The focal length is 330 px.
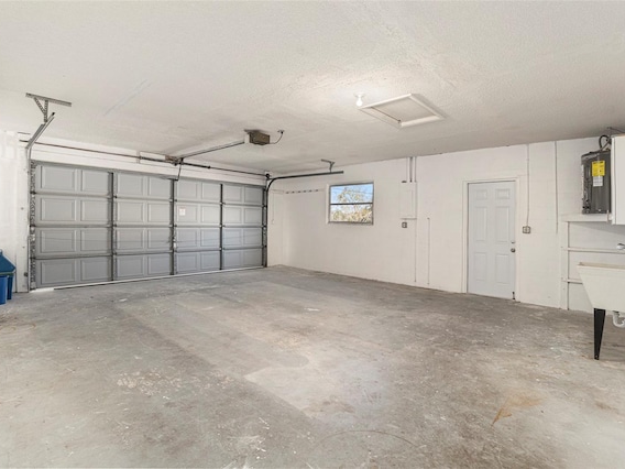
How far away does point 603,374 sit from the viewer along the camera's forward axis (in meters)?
2.82

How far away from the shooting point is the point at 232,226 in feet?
29.0

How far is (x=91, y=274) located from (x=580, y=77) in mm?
7928

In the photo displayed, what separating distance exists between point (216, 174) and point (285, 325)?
17.7ft

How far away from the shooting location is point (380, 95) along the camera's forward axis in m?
3.58

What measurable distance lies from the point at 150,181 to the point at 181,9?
5792mm

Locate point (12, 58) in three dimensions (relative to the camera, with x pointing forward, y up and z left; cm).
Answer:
(293, 151, 258)

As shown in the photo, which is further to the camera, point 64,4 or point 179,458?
point 64,4

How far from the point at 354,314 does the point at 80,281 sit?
5.30m

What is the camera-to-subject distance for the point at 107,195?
22.1ft

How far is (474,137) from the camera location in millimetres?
5173

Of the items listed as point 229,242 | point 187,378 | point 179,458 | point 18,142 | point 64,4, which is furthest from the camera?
point 229,242

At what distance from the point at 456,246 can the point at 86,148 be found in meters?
7.19

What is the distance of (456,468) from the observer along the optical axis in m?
1.72

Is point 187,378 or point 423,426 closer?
point 423,426

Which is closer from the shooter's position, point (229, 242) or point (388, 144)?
point (388, 144)

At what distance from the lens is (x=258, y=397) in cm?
243

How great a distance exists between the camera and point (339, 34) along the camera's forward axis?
2431 mm

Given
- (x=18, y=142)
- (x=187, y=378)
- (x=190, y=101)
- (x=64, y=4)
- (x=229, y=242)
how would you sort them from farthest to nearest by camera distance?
(x=229, y=242), (x=18, y=142), (x=190, y=101), (x=187, y=378), (x=64, y=4)

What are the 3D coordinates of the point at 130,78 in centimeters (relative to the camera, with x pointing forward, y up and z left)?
(329, 152, 177)

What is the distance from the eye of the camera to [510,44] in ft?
8.24

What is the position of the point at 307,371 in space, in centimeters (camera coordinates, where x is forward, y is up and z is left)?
(287, -117, 4)

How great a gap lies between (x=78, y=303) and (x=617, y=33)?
268 inches
